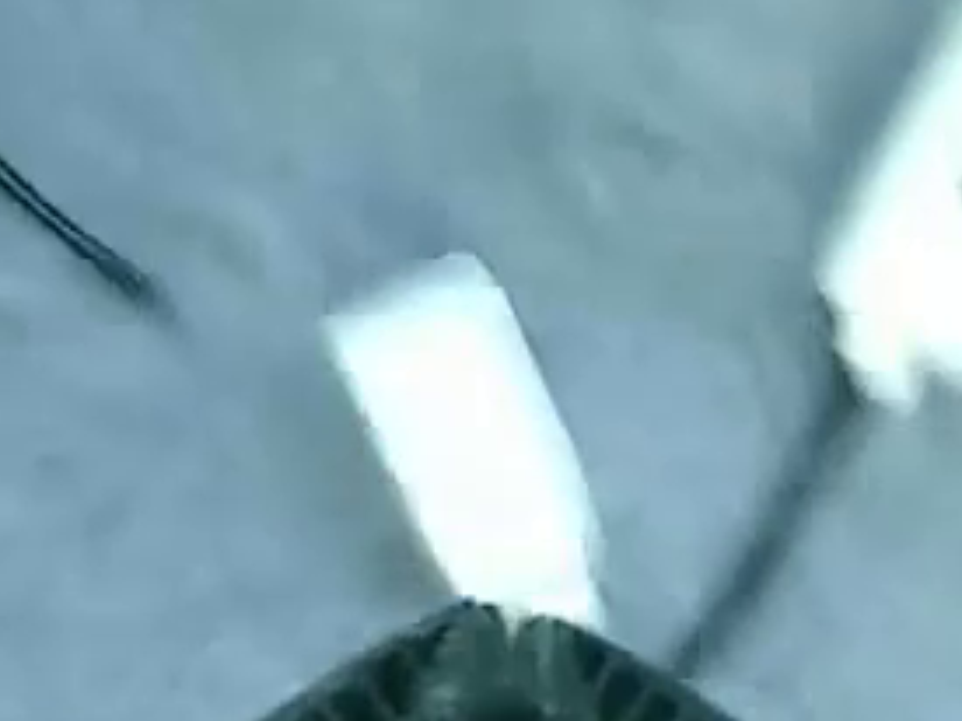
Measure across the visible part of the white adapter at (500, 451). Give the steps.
Real size ≈ 2.8 cm
Edge pixels: (400, 497), (563, 423)
Apparent size = √((563 − 400)² + (497 − 423)²) = 179 px
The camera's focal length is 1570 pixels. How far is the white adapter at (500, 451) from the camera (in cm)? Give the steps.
Distance from the camera = focal length × real size ÷ apparent size = 1570 × 2.8 ÷ 179 = 24.6 cm
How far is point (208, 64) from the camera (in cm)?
25.0
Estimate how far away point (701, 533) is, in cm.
25.4
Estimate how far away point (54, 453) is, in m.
0.257
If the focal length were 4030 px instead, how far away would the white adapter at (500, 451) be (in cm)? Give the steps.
Distance from the camera = focal length × real size ÷ apparent size = 4030 × 2.8 ÷ 179 = 63.0 cm
